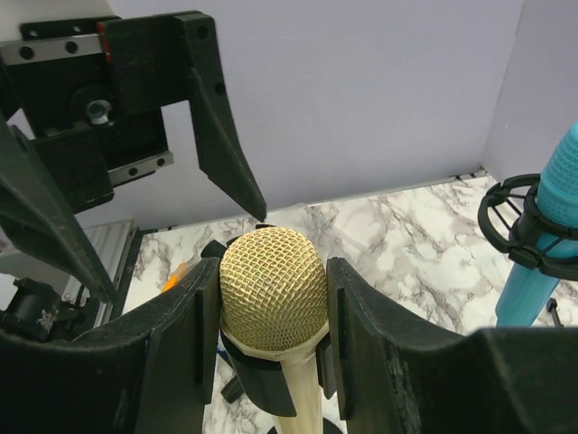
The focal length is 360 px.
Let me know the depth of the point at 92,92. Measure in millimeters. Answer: 198 millimeters
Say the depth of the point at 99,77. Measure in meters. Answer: 0.199 meters
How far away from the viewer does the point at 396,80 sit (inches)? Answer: 23.5 inches
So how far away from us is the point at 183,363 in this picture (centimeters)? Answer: 8.7 centimeters
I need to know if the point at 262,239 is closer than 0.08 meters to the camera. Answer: No
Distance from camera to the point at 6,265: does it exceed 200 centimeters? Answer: No
